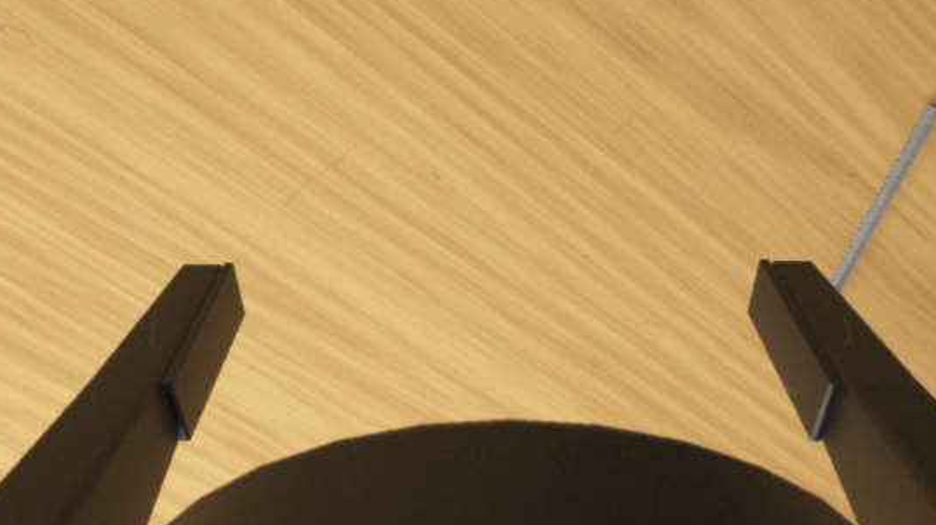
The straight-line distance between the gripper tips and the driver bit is 0.13 meters.
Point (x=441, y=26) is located 0.08 meters from the end effector's fingertips.
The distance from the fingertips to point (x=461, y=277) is 0.10 meters.
